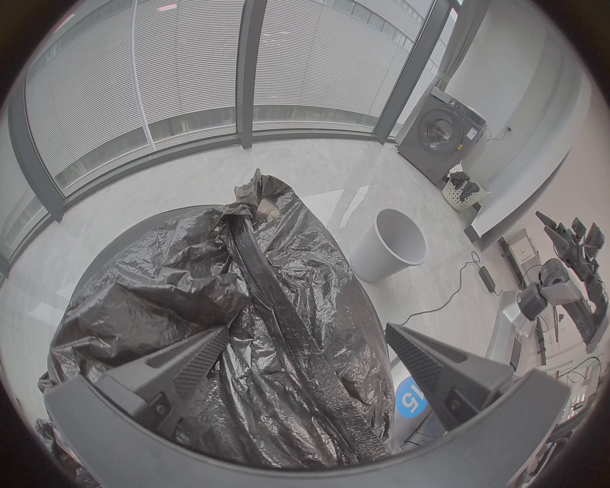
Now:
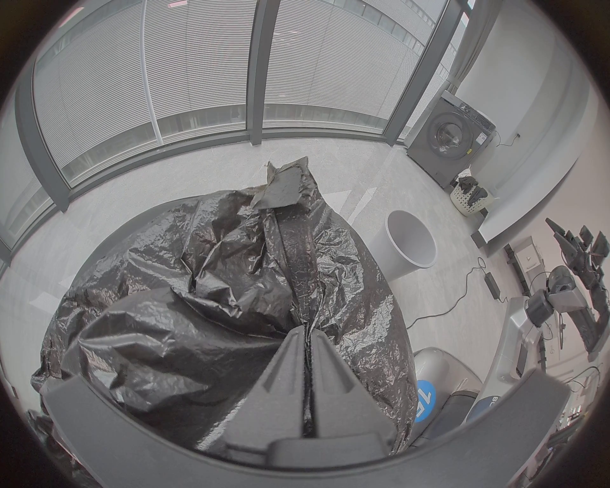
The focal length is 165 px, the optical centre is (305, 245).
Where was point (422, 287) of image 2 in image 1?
[415, 283]
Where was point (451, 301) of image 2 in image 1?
[445, 296]
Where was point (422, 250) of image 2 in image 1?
[412, 247]
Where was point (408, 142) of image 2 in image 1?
[398, 139]
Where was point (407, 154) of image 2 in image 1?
[398, 151]
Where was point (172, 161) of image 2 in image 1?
[164, 167]
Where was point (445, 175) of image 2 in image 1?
[437, 172]
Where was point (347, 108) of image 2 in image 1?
[337, 108]
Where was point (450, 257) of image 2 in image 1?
[443, 253]
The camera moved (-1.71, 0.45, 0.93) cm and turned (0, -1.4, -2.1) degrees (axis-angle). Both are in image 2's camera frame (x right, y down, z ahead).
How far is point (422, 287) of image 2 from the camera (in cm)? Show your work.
Match in image 1: (415, 283)
Lens distortion: too large to triangulate
Estimated depth: about 68.2 cm
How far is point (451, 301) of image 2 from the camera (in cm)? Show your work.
Match in image 1: (445, 296)
Lens distortion: too large to triangulate
Estimated depth: about 67.9 cm
